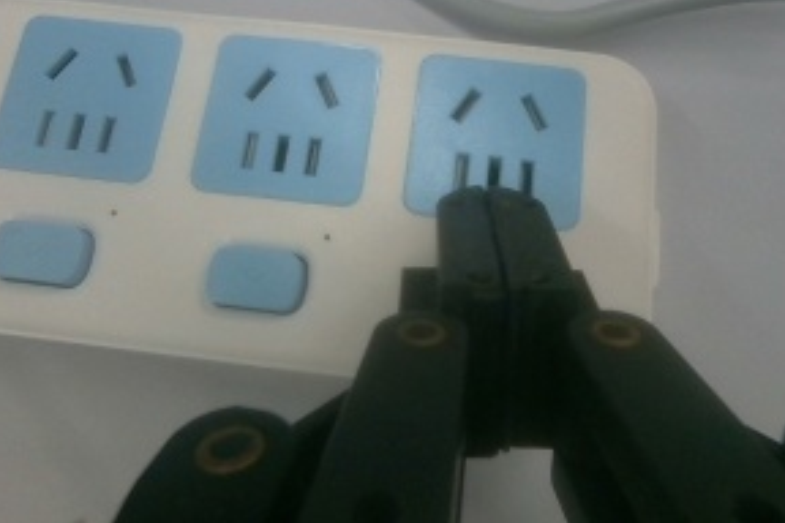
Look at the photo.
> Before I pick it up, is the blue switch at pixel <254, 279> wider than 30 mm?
No.
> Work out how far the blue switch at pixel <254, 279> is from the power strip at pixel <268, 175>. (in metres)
0.021
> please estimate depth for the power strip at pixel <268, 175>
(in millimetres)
117
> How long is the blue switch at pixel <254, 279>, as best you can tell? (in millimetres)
19
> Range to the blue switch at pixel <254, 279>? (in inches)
4.4
